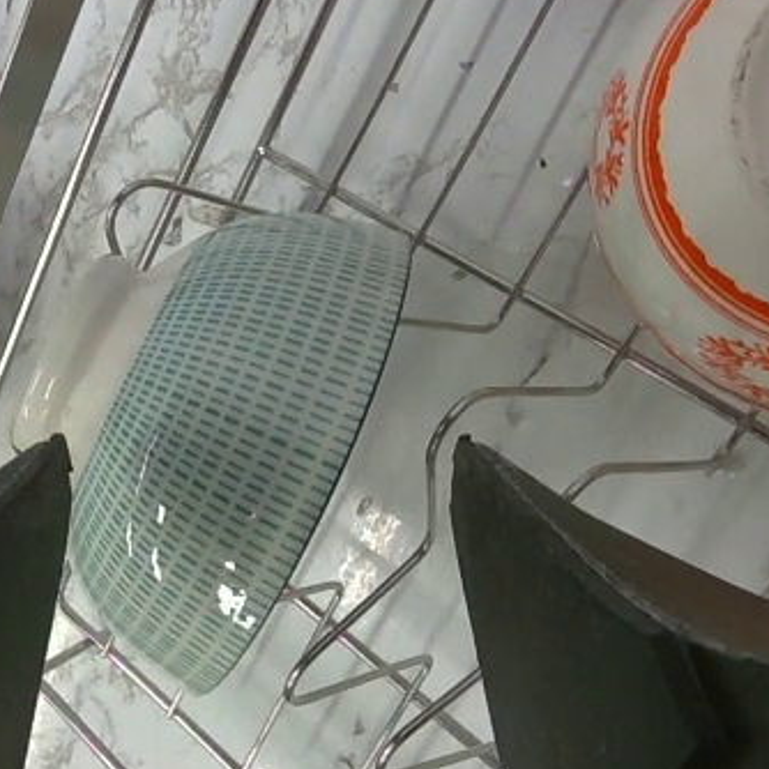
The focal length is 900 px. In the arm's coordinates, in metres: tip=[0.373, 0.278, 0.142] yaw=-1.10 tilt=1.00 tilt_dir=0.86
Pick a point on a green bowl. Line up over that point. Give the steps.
Green bowl: at (224, 440)
Going straight down, the gripper lands at: (278, 462)
Offset right in the picture: about -0.009 m
Offset up in the picture: about 0.004 m
Picture right, in the arm's axes = (cos(yaw), sin(yaw)) = (cos(-1.10), sin(-1.10)) = (0.454, -0.891)
Picture up, in the arm's axes = (-sin(yaw), cos(yaw)) = (0.891, 0.454)
Move = offset right * picture right + offset up * picture up = -0.009 * (0.454, -0.891) + 0.004 * (0.891, 0.454) = (-0.001, 0.010) m
New position = tip + move = (0.373, 0.278) + (-0.001, 0.010) = (0.372, 0.288) m
Length of the move = sqrt((-0.001)^2 + 0.010^2) = 0.010 m
Already lined up (within 0.02 m)? 0.010 < 0.02, so yes
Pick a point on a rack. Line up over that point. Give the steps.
Rack: at (424, 712)
Going straight down, the gripper lands at: (278, 462)
Offset right in the picture: about -0.021 m, after correcting for the viewing angle (in raw pixels, the point is right of the landing spot)
Offset up in the picture: about -0.087 m
Picture right, in the arm's axes = (cos(yaw), sin(yaw)) = (cos(-1.10), sin(-1.10)) = (0.454, -0.891)
Picture up, in the arm's axes = (-sin(yaw), cos(yaw)) = (0.891, 0.454)
Move = offset right * picture right + offset up * picture up = -0.021 * (0.454, -0.891) + (-0.087) * (0.891, 0.454) = (-0.087, -0.021) m
New position = tip + move = (0.373, 0.278) + (-0.087, -0.021) = (0.286, 0.257) m
Length of the move = sqrt((-0.087)^2 + (-0.021)^2) = 0.089 m
Already lined up (within 0.02 m)? 0.089 >= 0.02, so no
